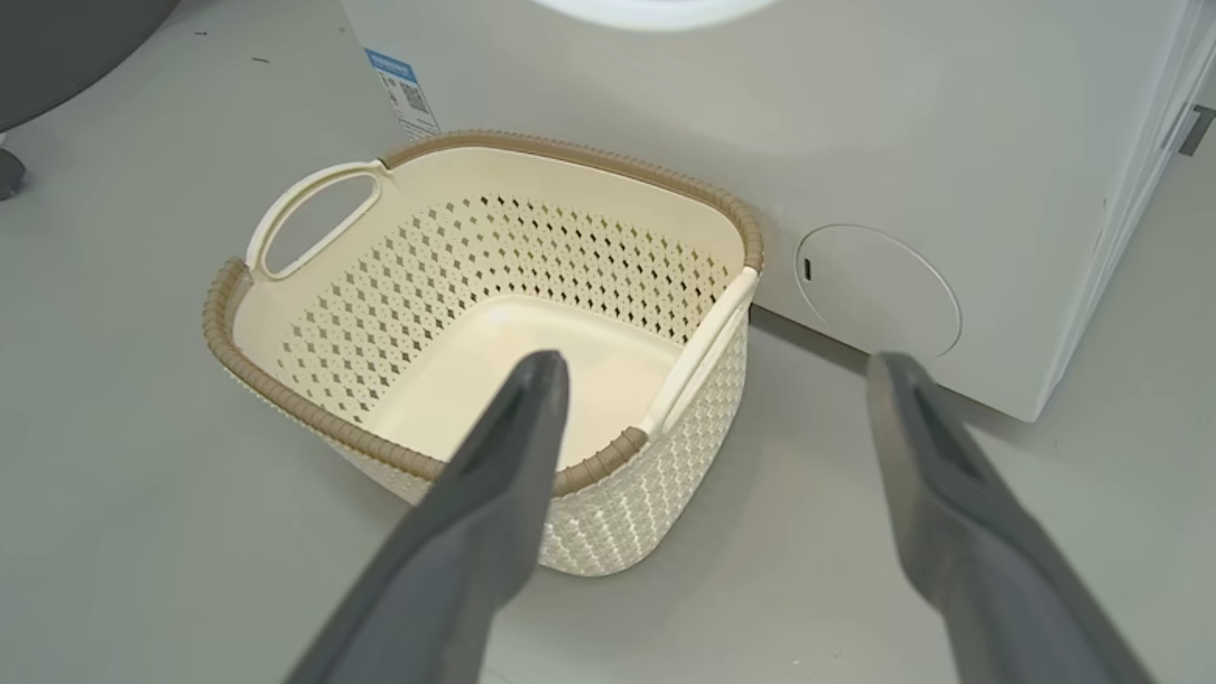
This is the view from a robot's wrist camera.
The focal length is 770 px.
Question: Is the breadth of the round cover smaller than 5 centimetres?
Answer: no

